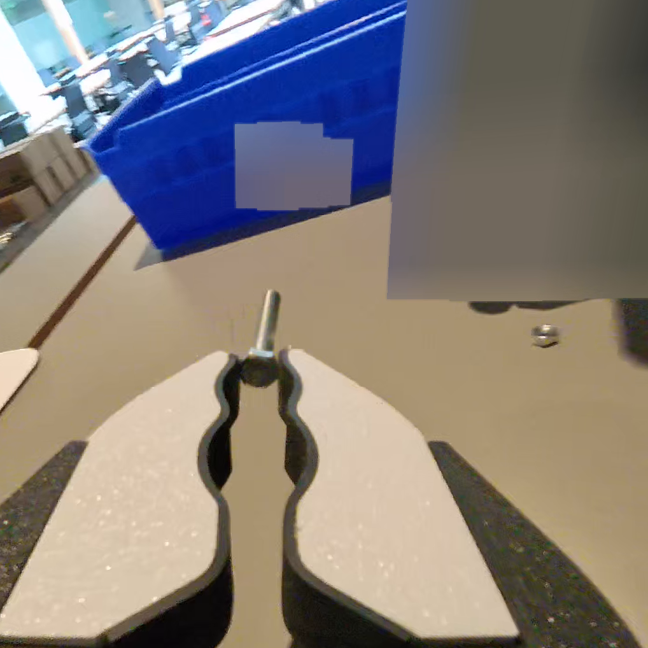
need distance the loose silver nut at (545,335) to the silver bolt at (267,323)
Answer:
5.8 in
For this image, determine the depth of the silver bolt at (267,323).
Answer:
5.8 in
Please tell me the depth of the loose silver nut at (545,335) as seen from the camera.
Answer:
9.5 in
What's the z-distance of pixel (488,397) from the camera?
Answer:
8.8 in
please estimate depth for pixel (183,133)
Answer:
15.8 in
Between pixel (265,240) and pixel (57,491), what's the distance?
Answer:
13.7 in
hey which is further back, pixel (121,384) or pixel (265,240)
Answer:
pixel (265,240)
